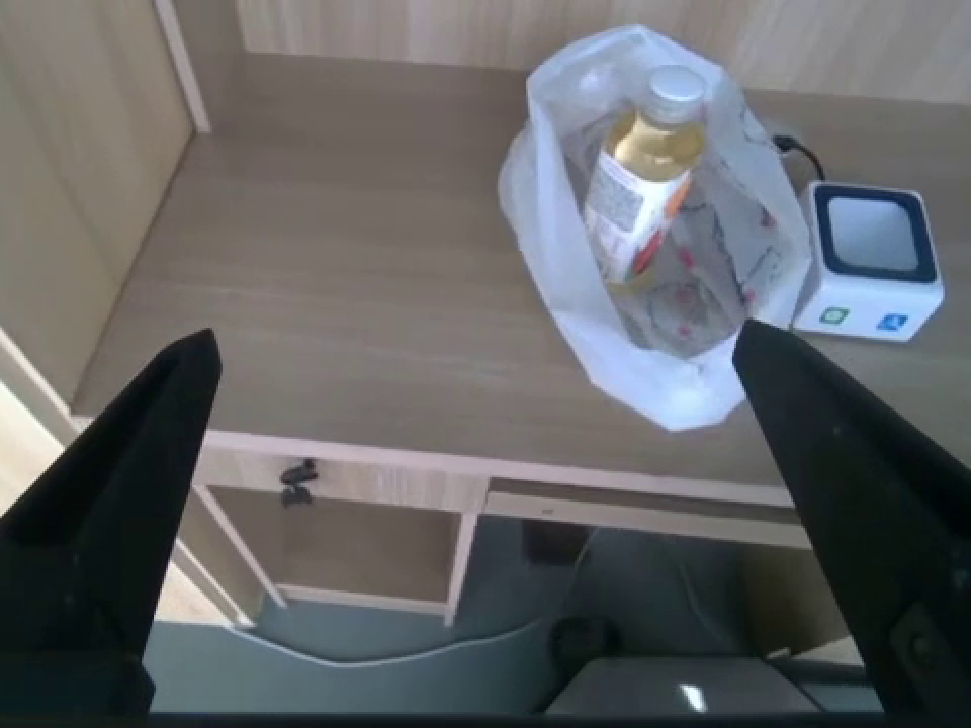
distance camera the white cap
Measure in centimeters. Just the number. 41.4
Measured side to side, is the white cap larger than 6.7 cm? (yes/no) no
How far back from the lens is the bottle (centimeters)? Just the number. 43.6
